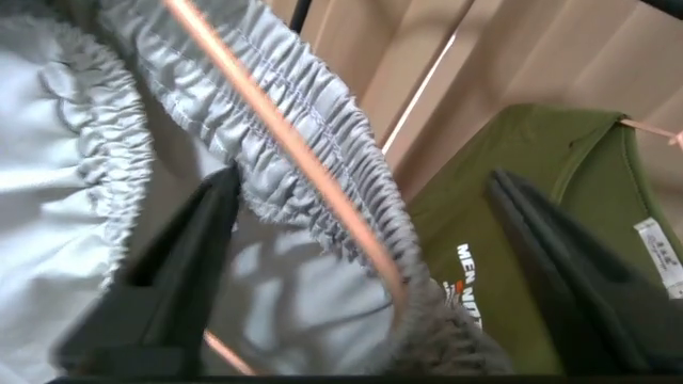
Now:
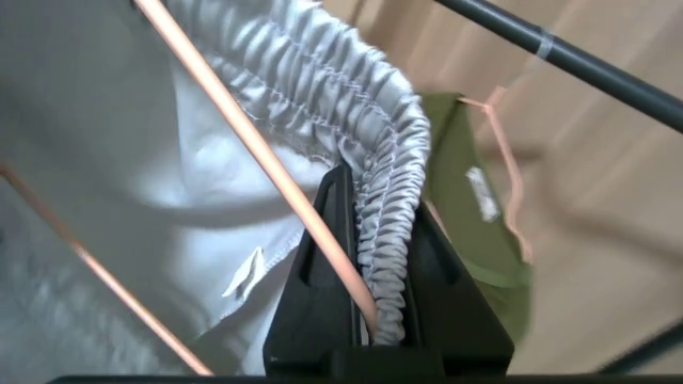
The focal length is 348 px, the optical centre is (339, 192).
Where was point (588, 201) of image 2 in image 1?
out of view
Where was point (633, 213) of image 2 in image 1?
out of view
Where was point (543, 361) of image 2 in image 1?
out of view
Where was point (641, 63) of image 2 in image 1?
out of view
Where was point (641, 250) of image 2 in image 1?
out of view
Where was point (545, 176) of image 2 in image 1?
out of view
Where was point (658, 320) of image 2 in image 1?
out of view
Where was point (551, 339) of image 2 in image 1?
out of view
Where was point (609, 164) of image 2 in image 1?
out of view
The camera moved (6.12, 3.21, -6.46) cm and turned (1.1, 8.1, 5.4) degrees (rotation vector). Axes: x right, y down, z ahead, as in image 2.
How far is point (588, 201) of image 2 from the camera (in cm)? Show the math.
Match in image 1: out of view, so can't triangulate
Estimated depth ≈ 55.7 cm
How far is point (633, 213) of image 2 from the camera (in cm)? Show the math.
Match in image 1: out of view, so can't triangulate
Estimated depth ≈ 53.3 cm
